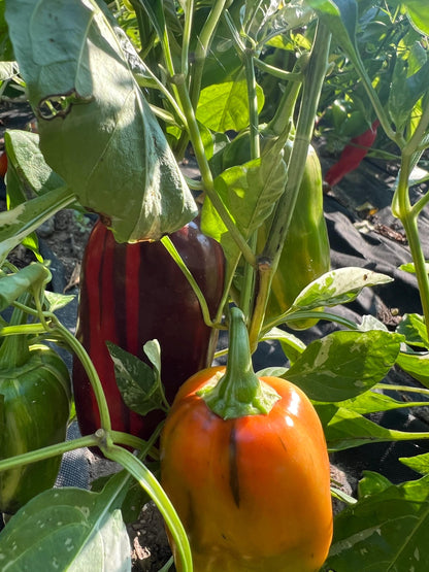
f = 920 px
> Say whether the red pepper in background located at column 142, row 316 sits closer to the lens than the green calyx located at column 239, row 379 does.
no
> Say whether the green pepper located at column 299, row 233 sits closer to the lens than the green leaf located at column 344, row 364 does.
no
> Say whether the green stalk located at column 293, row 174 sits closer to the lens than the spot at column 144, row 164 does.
no
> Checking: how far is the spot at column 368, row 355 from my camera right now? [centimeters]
44.3 cm
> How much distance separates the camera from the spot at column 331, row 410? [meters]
0.488 m
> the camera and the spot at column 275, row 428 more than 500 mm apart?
no
